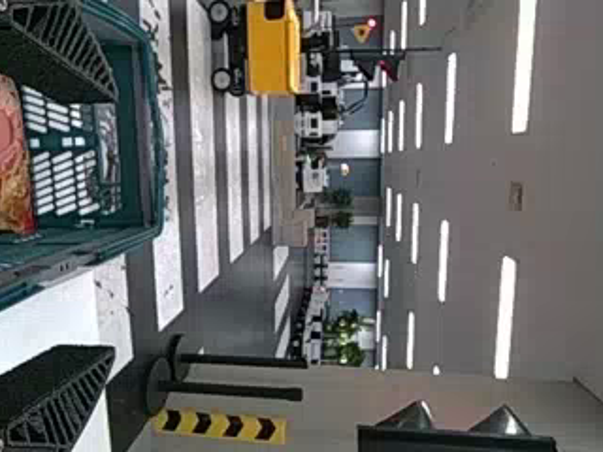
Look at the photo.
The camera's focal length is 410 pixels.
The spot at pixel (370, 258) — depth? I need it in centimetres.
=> 1445.8 centimetres
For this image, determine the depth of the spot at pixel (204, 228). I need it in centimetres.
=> 327.3 centimetres
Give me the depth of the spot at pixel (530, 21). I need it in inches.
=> 142.0 inches
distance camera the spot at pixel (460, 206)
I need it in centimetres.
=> 553.1 centimetres
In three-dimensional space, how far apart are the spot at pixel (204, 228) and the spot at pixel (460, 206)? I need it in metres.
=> 3.664 metres
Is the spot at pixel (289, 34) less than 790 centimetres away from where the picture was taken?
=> Yes
